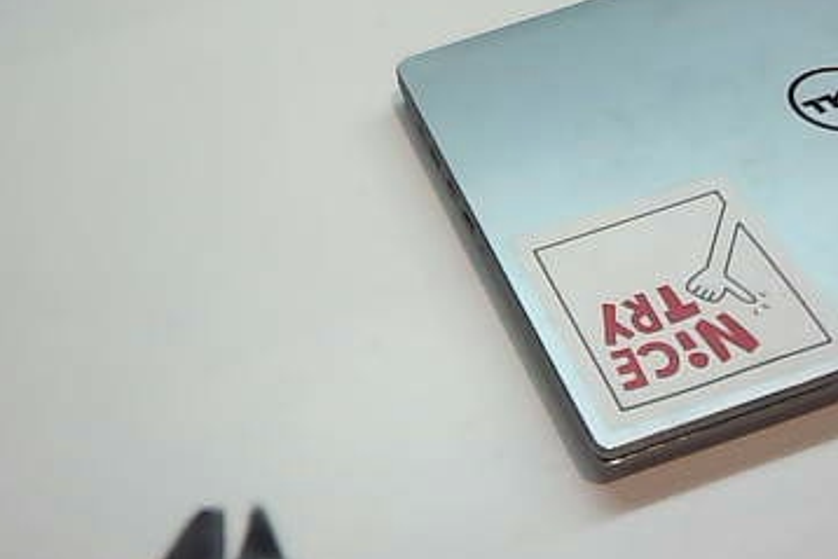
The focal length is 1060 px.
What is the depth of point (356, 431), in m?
0.39
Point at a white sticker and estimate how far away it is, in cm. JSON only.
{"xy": [677, 295], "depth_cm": 38.6}
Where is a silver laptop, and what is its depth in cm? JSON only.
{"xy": [754, 181], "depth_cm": 41.9}
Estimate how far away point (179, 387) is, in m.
0.42
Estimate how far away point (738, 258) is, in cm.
39.4
